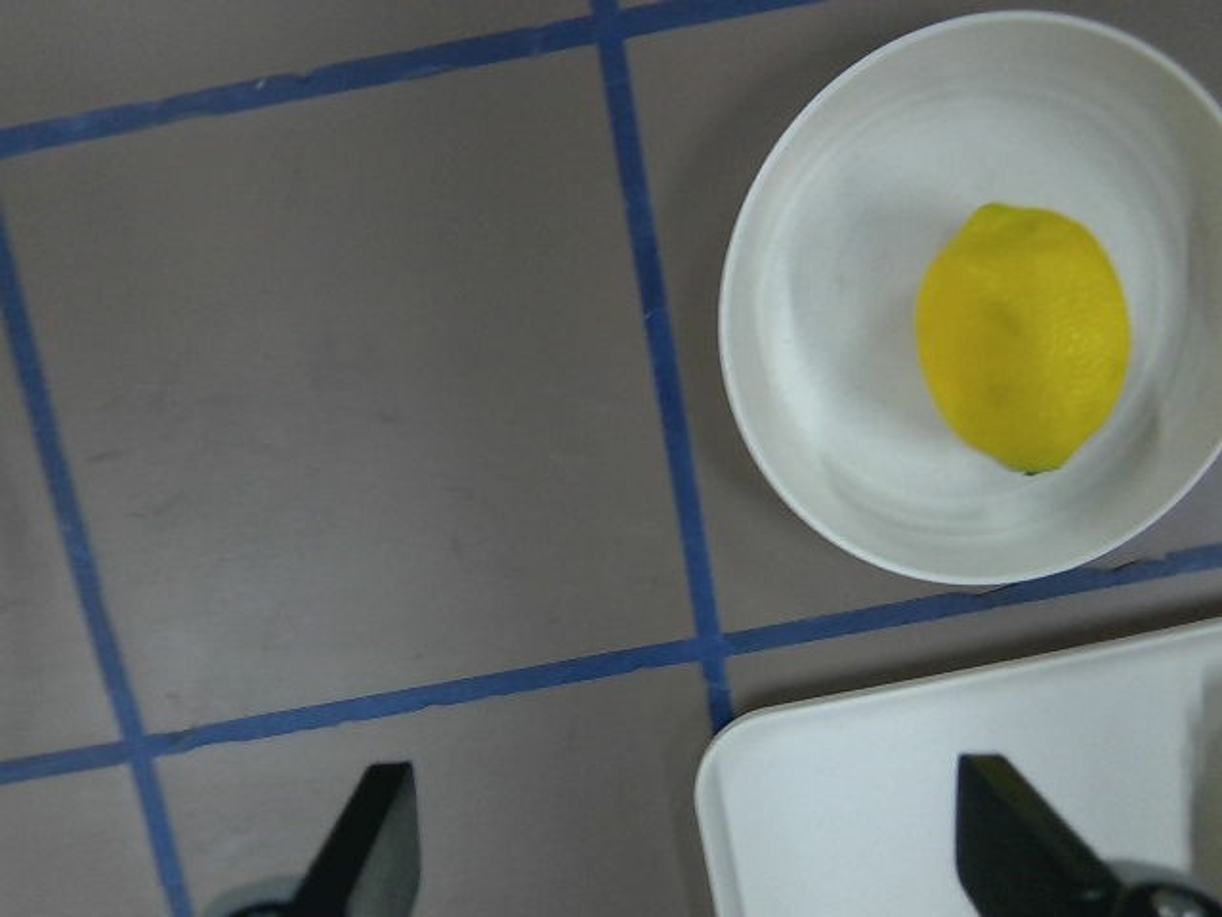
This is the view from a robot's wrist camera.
1. Which of the image's two halves, left or right, should you print if you want the yellow lemon out of the print?
[1] right
[2] left
2
2. For a person standing where the camera is and facing the same way, which hand, right or left, is nearer to the yellow lemon?
[1] right
[2] left
1
